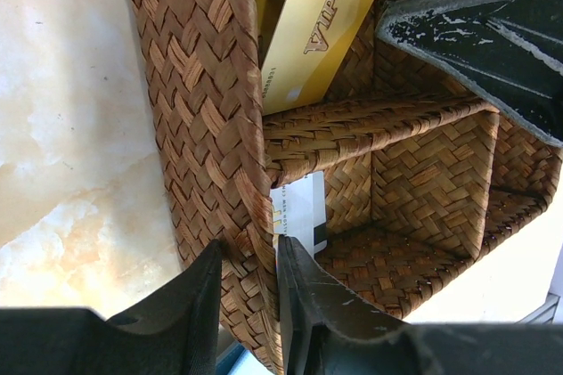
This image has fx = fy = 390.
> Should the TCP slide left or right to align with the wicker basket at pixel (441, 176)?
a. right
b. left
a
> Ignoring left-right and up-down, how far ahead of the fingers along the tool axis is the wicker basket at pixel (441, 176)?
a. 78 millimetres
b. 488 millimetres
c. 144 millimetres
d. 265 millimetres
a
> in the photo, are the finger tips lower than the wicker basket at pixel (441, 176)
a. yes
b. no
a
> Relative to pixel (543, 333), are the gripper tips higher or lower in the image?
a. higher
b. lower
a
